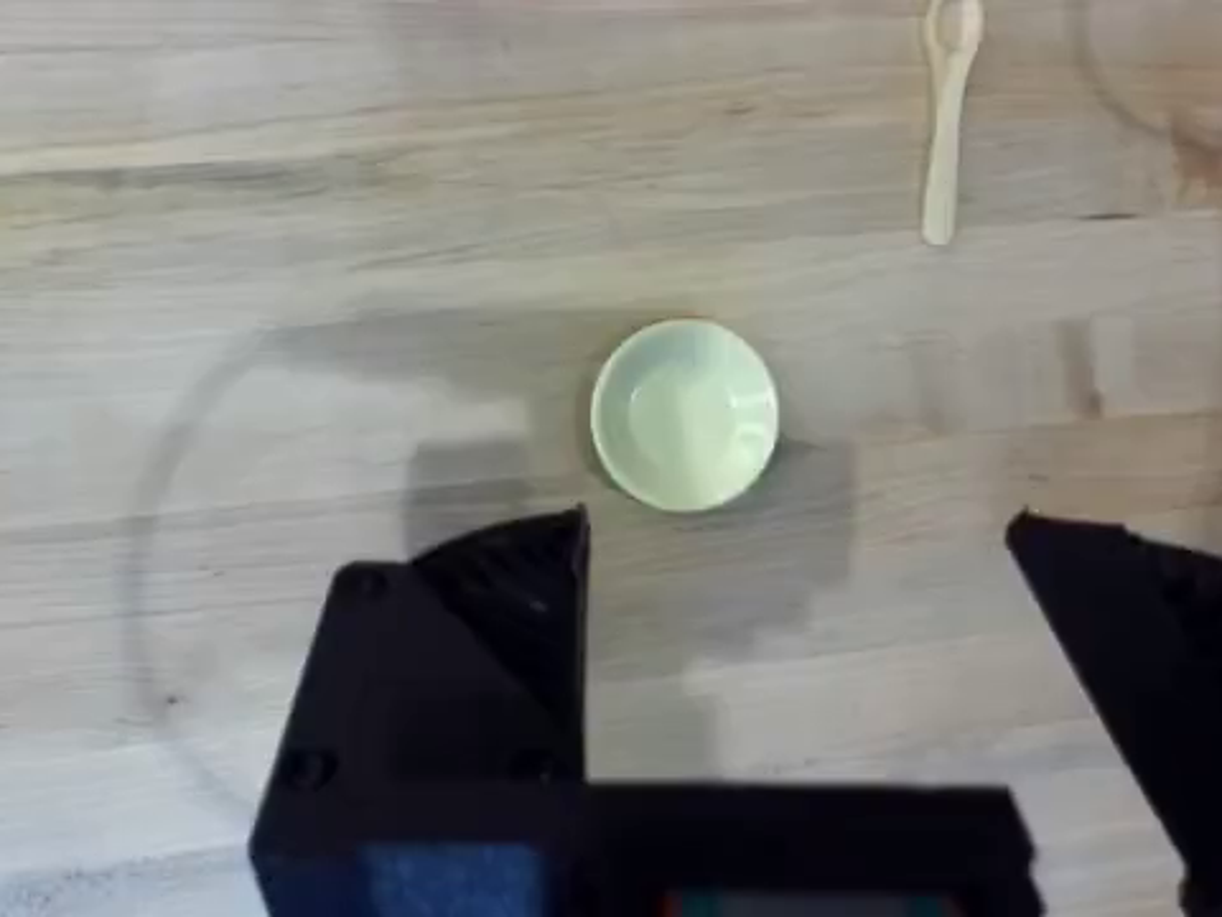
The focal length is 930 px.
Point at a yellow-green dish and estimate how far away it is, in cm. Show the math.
Position in the image: (683, 413)
Opposite edges: (589, 415), (780, 415)
Size in the image = 780 - 589 = 191 px
Actual size ≈ 8.1 cm
Distance = focal length * actual size / size in the image = 930 * 8.1 / 191 = 39.4 cm
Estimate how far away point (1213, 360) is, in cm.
42.8
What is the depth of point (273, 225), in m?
0.373
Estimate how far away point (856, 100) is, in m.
0.401
